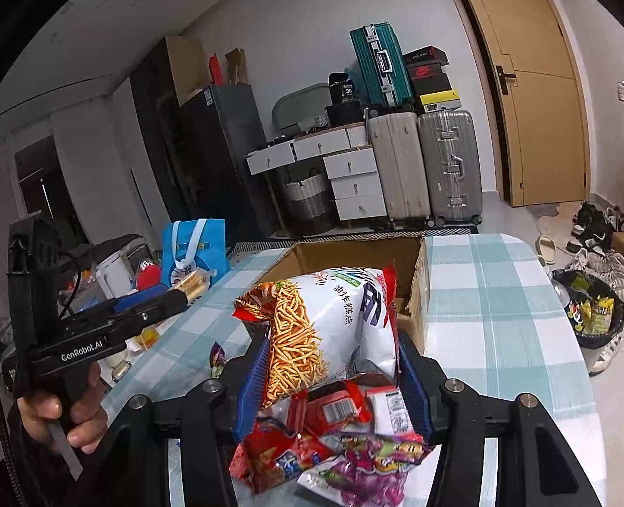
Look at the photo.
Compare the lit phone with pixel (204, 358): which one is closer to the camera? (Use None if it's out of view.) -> None
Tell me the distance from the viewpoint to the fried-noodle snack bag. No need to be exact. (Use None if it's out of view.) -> 0.1 m
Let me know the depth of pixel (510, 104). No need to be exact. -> 1.7 m
